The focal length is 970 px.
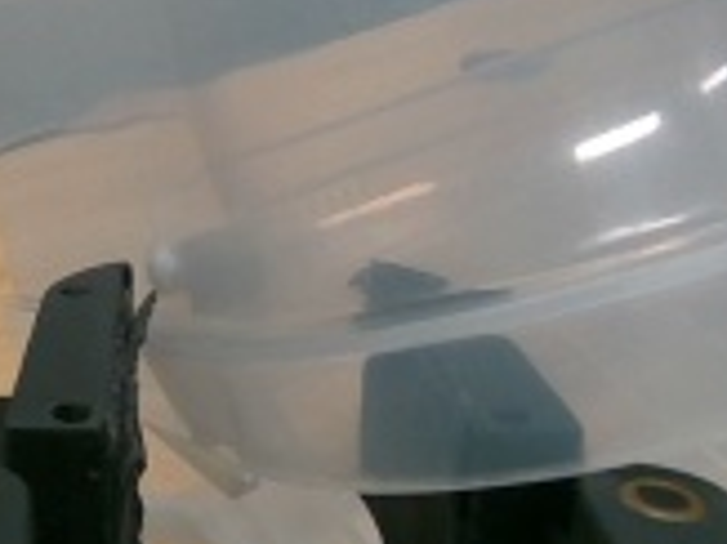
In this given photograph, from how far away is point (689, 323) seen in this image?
82 mm

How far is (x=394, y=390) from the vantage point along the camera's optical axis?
0.274 feet

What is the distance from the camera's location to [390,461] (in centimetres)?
8.5

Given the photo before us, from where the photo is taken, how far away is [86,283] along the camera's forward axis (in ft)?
0.359

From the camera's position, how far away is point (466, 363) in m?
0.082

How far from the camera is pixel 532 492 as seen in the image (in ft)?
0.271

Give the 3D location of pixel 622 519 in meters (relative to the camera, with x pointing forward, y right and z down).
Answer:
(0.075, 0.018, 0.018)

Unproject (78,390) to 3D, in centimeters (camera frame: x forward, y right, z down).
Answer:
(8.0, -2.4, 1.0)

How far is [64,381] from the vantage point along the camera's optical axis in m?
0.081

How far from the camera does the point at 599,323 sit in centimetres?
8.1

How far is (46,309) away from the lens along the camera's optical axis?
9.8 centimetres

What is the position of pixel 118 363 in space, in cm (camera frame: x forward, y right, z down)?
(8.8, -2.3, 0.9)
